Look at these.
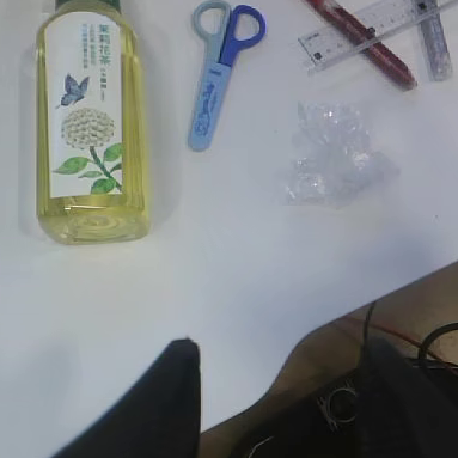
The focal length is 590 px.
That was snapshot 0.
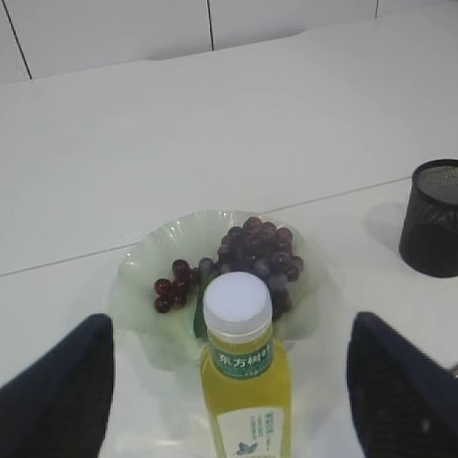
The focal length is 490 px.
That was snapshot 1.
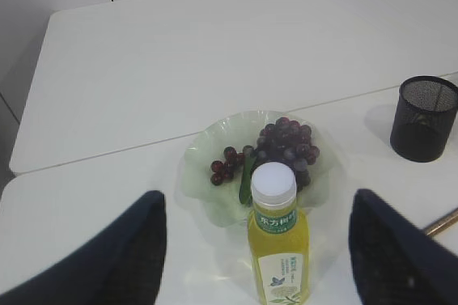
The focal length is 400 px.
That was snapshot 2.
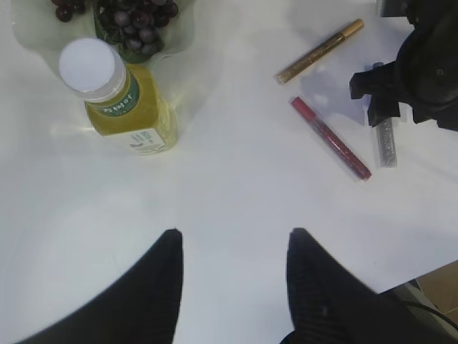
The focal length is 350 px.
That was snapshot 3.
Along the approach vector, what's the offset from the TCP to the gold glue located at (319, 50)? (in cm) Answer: About 35.9 centimeters
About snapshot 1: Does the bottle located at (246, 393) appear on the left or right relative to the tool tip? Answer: Right
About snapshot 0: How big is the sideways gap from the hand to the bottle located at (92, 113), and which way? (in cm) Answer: Left 10.4 centimeters
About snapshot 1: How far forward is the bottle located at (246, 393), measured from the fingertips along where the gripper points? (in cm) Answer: About 14.8 centimeters
